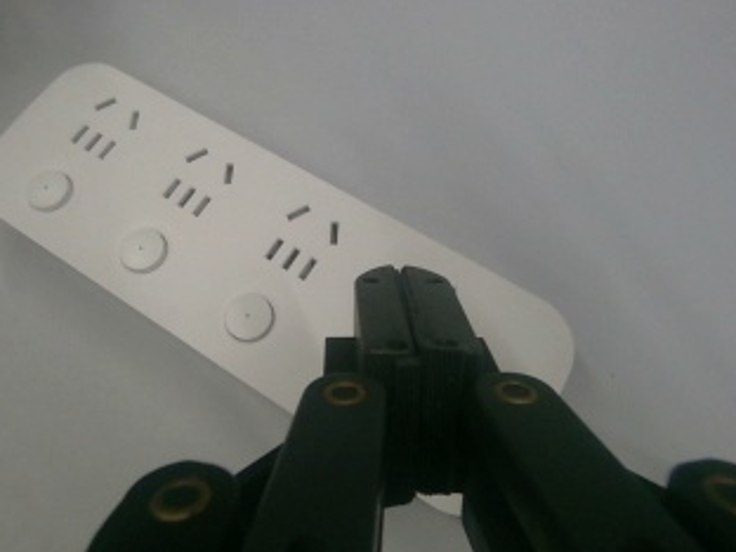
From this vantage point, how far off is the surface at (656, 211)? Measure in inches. Approx. 8 in.
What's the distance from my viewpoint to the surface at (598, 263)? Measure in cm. Approx. 19 cm.
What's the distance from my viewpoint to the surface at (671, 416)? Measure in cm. Approx. 17 cm.
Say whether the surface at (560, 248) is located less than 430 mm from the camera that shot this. Yes.
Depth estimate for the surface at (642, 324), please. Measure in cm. Approx. 18 cm.
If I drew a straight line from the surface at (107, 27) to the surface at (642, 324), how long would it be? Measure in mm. Approx. 259 mm.
